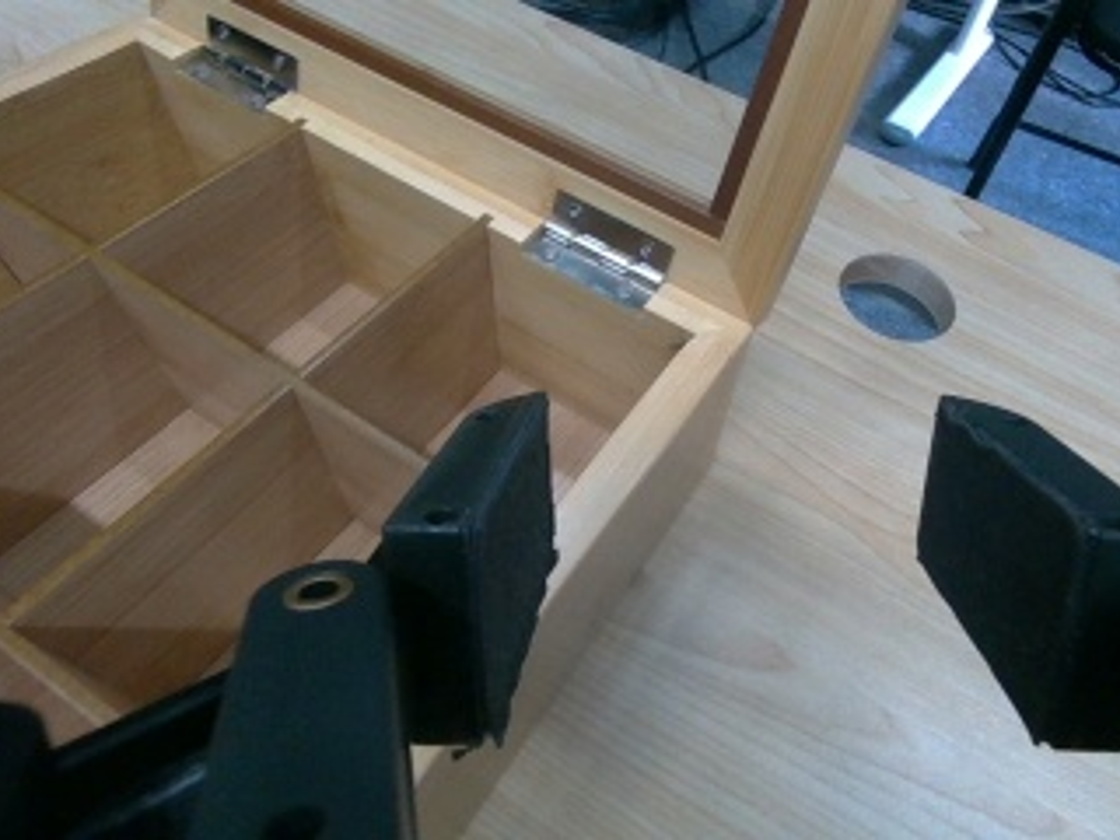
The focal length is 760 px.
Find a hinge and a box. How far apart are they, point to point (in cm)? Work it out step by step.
Hinge: at (586, 243), depth: about 20.9 cm
Box: at (239, 288), depth: about 23.5 cm
Difference across the image: about 11.0 cm
Depth difference = 23.5 - 20.9 = 2.6 cm
Distance = sqrt(difference across the image^2 + depth difference^2) = sqrt(11.0^2 + 2.6^2) = 11.3 cm
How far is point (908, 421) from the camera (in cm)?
28.0
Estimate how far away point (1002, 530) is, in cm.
8.3
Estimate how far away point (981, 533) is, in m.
0.09
